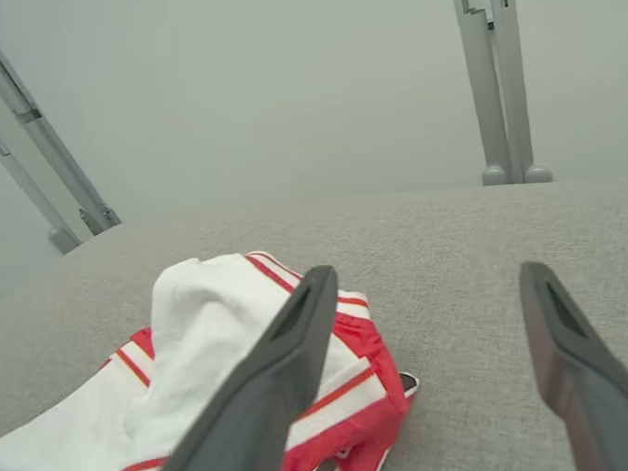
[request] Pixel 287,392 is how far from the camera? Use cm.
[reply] 8.2 cm.
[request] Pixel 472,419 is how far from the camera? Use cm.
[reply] 20.9 cm.
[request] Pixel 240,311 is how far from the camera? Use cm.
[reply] 22.1 cm.
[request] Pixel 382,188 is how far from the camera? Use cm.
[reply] 82.6 cm.
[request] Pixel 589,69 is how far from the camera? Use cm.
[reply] 53.0 cm.
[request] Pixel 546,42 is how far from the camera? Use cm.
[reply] 54.1 cm.
